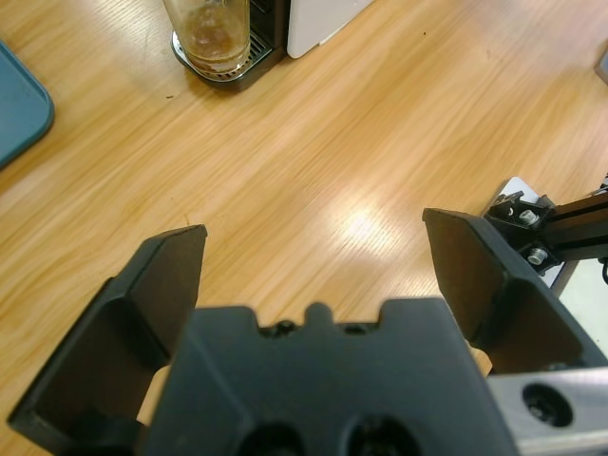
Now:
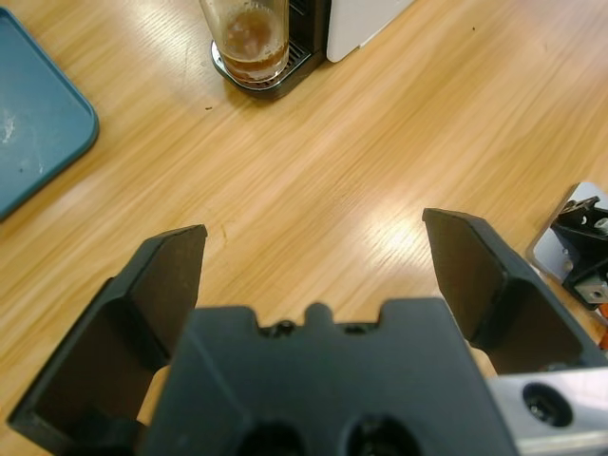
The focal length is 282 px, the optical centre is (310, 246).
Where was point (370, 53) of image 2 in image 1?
[330, 51]
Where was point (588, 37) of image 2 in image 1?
[528, 44]
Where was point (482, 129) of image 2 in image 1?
[428, 129]
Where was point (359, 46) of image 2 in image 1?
[319, 43]
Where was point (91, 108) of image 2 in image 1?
[46, 93]
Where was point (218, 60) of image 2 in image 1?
[179, 49]
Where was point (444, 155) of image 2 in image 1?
[395, 151]
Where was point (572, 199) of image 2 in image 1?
[503, 193]
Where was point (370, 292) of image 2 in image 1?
[329, 276]
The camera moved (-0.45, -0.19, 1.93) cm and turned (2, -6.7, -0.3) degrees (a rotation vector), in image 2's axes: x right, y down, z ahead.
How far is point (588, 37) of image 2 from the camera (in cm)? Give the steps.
In image 1: (528, 44)
Lens distortion: too large to triangulate
Depth ≈ 33.3 cm
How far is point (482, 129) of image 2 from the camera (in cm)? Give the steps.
In image 1: (428, 129)
Lens distortion: small
Without the rotation = (428, 129) rotated by (-2, 6.7, 0.3) degrees = (468, 135)
Shift in x = 468 − 482 = -14 px
Pixels from centre = 468 − 310 = 158 px
Depth = (focal length × move right − pixels from centre × move ahead) / shift = (282 × (-0.45) − 158 × 1.93) / (-14) = (-126.9 − 304.94) / (-14) = -431.84 / (-14) = 30.8 cm
